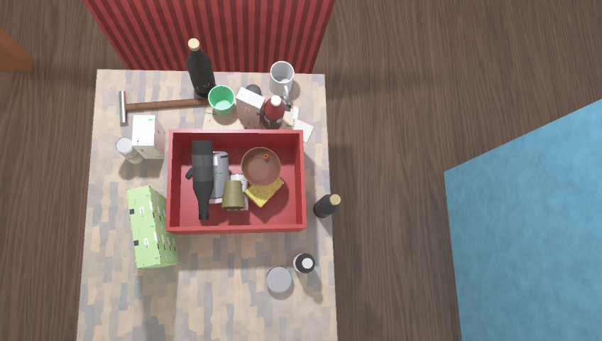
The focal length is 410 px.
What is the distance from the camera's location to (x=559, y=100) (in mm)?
2459

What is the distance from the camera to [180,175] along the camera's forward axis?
135.7 centimetres

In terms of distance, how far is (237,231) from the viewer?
4.118 feet

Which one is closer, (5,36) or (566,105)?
(5,36)

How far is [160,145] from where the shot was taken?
4.322 ft

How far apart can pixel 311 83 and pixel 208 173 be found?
1.763ft

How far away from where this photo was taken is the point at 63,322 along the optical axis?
1893mm

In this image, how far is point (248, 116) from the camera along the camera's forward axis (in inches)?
54.39

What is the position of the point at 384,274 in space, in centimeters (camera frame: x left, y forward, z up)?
(-42.6, 211.5, -53.2)

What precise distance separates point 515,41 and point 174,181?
2257mm

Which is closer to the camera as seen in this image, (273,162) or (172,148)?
(172,148)

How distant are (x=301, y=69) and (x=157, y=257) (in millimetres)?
1115

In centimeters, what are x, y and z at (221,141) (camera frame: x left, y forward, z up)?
(25.5, 133.3, 9.3)

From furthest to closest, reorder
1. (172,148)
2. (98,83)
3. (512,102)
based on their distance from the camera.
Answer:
(512,102)
(98,83)
(172,148)

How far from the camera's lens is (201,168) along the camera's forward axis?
3.878 ft

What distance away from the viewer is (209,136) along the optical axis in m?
1.276

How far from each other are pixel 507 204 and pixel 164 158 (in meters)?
1.361

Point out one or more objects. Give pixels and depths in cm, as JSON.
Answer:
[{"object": "bottle", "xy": [202, 175], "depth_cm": 118.5}, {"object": "hammer", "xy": [153, 105], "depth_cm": 138.3}, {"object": "can", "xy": [278, 279], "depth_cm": 130.0}]
